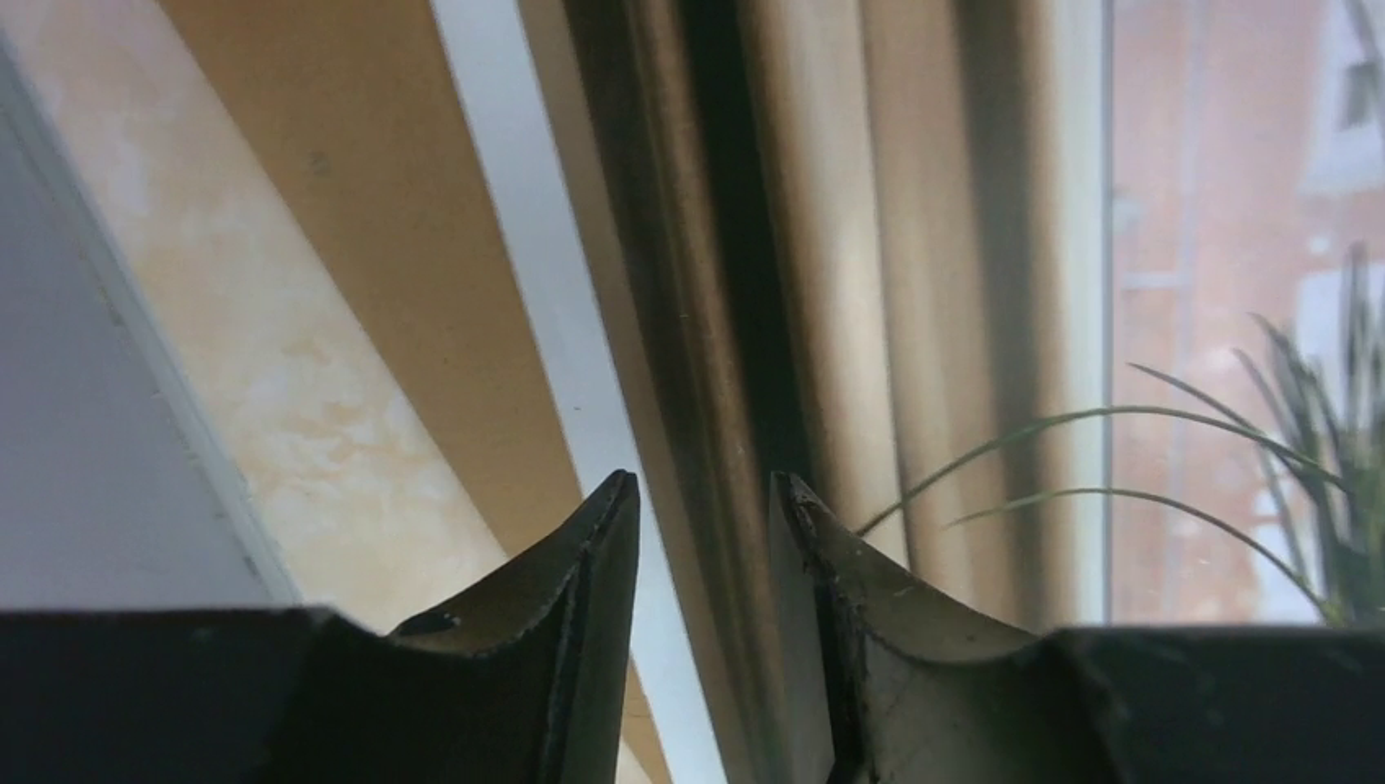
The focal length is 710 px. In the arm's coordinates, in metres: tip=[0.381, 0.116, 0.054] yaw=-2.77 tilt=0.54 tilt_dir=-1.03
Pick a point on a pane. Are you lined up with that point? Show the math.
Pane: pixel (1248, 170)
Where the gripper would land: (716, 428)
Gap right in the picture ≈ 0.111 m
Gap up in the picture ≈ 0.063 m
Picture right, in the arm's axes = (cos(yaw), sin(yaw)) = (cos(-2.77), sin(-2.77)) = (-0.932, -0.363)
Picture up, in the arm's axes = (-sin(yaw), cos(yaw)) = (0.363, -0.932)
Move = gap right * picture right + gap up * picture up = 0.111 * (-0.932, -0.363) + 0.063 * (0.363, -0.932) = (-0.081, -0.099) m
New position = tip + move = (0.381, 0.116) + (-0.081, -0.099) = (0.300, 0.017) m
Length of the move = sqrt((-0.081)^2 + (-0.099)^2) = 0.128 m
Lined up (within 0.02 m)? 0.128 >= 0.02, so no
